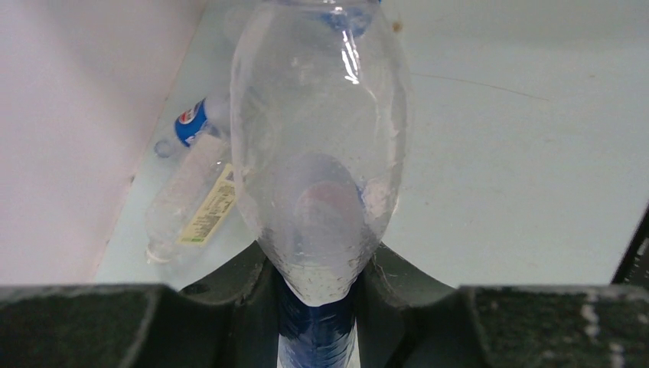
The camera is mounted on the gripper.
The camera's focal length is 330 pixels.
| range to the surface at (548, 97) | 30 cm |
